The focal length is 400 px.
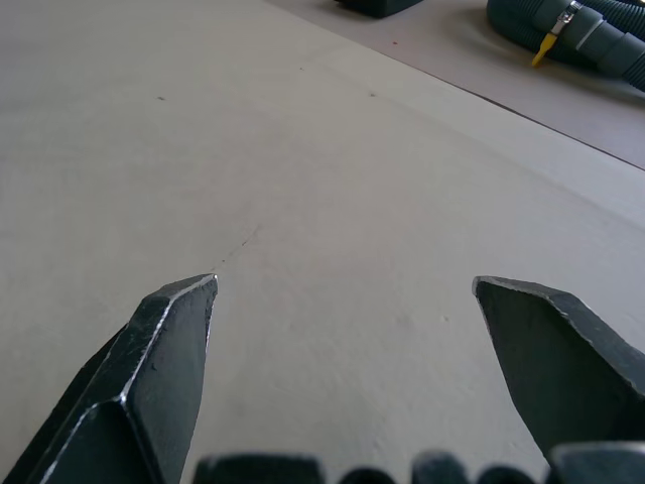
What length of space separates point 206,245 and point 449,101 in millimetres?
170

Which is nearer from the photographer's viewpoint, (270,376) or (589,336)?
(589,336)

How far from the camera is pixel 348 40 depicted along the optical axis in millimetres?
275

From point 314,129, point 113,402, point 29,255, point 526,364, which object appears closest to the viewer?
point 113,402

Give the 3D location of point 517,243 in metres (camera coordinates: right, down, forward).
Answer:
(0.079, 0.001, 0.158)

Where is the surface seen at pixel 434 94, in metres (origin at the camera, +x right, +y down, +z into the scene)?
(0.068, -0.088, 0.235)

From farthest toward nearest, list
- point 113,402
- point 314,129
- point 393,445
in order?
point 314,129 → point 393,445 → point 113,402

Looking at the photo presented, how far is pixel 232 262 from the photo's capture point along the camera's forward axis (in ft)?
0.456

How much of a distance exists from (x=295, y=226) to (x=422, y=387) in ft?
0.241

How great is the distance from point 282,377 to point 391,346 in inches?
1.39

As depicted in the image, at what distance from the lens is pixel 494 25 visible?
319 mm

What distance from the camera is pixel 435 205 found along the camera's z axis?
6.66 inches

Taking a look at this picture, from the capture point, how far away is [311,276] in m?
0.138

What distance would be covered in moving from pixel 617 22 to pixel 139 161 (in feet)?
1.068

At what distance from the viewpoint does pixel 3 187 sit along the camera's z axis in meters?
0.155

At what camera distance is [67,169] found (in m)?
0.162

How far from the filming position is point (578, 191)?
18.6 centimetres

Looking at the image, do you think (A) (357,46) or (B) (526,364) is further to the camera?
(A) (357,46)

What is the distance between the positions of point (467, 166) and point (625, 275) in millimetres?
79

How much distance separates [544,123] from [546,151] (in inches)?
1.24

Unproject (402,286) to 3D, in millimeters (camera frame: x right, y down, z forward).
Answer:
(29, 17, 140)

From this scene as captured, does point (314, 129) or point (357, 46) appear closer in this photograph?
point (314, 129)

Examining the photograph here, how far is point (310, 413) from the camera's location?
0.107m
